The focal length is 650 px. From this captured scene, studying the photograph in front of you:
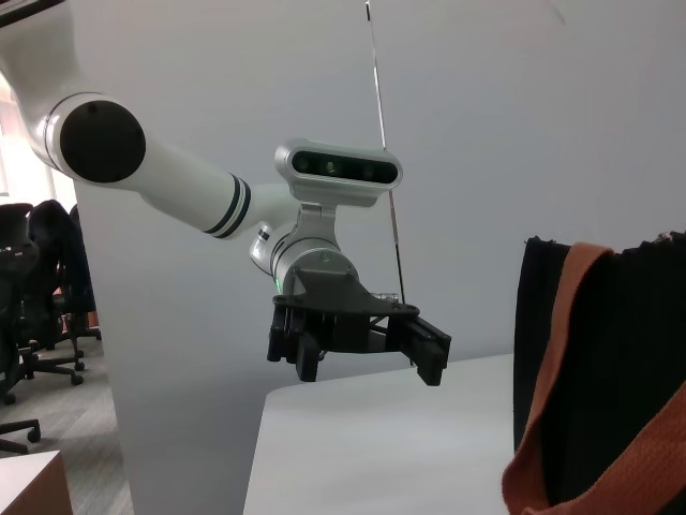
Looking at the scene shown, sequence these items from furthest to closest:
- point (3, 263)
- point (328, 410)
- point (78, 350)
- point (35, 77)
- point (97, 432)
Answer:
point (78, 350) > point (3, 263) > point (97, 432) > point (328, 410) > point (35, 77)

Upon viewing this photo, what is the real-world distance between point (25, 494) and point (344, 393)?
0.63 meters

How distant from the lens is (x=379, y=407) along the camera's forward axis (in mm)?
720

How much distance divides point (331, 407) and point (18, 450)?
2123 mm

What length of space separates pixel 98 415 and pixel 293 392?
2289mm

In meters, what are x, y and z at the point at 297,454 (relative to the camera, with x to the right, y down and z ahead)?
(-0.050, 0.185, 0.617)

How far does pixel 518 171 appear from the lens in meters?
0.85

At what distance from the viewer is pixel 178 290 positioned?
85.9 centimetres

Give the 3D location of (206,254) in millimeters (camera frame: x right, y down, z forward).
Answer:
(-189, -5, 854)

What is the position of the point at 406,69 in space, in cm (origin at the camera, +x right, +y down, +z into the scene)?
(7.2, -24.1, 82.8)

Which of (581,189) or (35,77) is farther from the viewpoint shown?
(581,189)

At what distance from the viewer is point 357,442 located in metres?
0.63

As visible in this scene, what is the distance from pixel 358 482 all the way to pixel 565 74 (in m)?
0.58

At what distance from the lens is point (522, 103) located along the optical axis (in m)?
0.84

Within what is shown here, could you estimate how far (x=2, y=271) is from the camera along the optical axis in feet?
9.73

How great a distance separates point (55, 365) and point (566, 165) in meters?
3.26

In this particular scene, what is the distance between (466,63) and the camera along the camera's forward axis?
0.83 m

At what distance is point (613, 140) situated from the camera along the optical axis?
0.85 m

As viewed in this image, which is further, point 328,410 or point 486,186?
point 486,186

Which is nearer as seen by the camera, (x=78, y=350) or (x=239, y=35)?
(x=239, y=35)

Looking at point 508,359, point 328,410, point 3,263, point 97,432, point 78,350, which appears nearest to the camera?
point 328,410

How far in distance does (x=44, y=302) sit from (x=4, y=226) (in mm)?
414

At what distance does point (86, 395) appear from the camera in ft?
10.24
